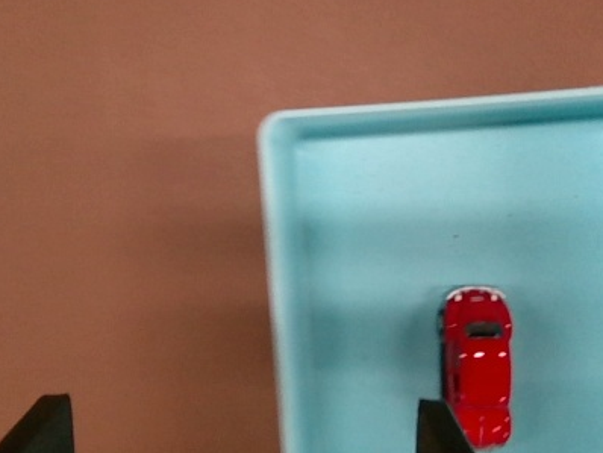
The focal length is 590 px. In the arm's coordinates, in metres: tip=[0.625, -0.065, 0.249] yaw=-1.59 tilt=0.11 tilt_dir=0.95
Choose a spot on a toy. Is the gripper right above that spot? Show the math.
Toy: at (474, 312)
Going straight down, the gripper lands at: (298, 276)
Offset right in the picture ≈ 0.114 m
Offset up in the picture ≈ -0.027 m
Picture right, in the arm's axes = (cos(yaw), sin(yaw)) = (cos(-1.59), sin(-1.59)) = (-0.019, -1.000)
Picture up, in the arm's axes = (-sin(yaw), cos(yaw)) = (1.000, -0.019)
Move = offset right · picture right + offset up · picture up = 0.114 · (-0.019, -1.000) + (-0.027) · (1.000, -0.019) = (-0.029, -0.113) m
New position = tip + move = (0.625, -0.065) + (-0.029, -0.113) = (0.596, -0.178) m
Length of the move = √((-0.029)² + (-0.113)²) = 0.117 m
Lined up (within 0.02 m)? 0.117 ≥ 0.02, so no
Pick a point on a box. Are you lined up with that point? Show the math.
Box: at (579, 202)
Going straight down, the gripper lands at: (298, 276)
Offset right in the picture ≈ 0.189 m
Offset up in the picture ≈ 0.043 m
Picture right, in the arm's axes = (cos(yaw), sin(yaw)) = (cos(-1.59), sin(-1.59)) = (-0.019, -1.000)
Picture up, in the arm's axes = (-sin(yaw), cos(yaw)) = (1.000, -0.019)
Move = offset right · picture right + offset up · picture up = 0.189 · (-0.019, -1.000) + 0.043 · (1.000, -0.019) = (0.039, -0.190) m
New position = tip + move = (0.625, -0.065) + (0.039, -0.190) = (0.664, -0.255) m
Length of the move = √(0.039² + (-0.190)²) = 0.194 m
Lined up (within 0.02 m)? 0.194 ≥ 0.02, so no
